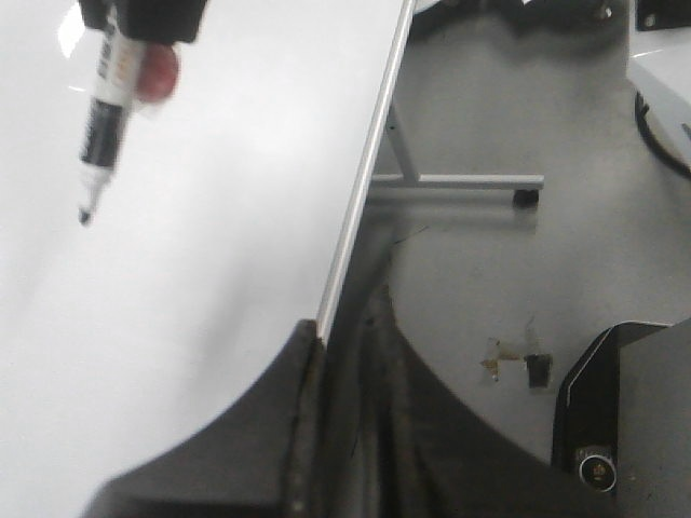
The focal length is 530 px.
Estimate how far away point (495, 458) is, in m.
0.065
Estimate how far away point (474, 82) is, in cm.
154.5
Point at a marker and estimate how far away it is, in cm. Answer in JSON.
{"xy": [121, 53], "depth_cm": 18.3}
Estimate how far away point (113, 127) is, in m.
0.194
